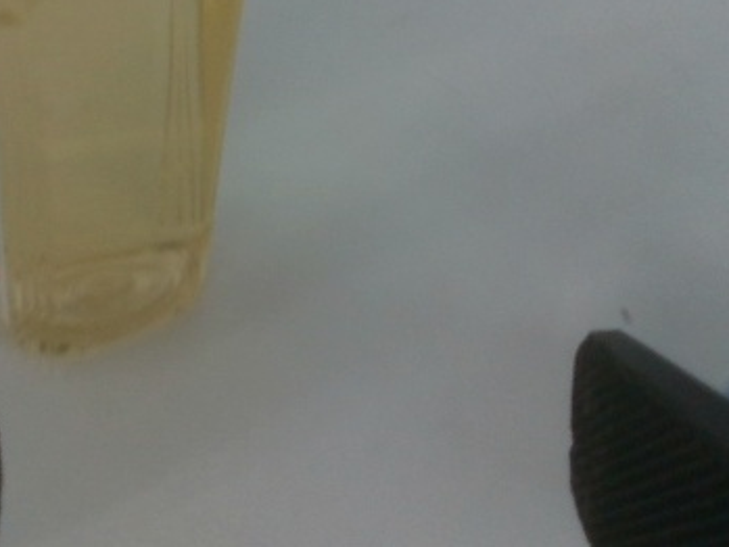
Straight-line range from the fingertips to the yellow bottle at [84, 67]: 9.7 centimetres.
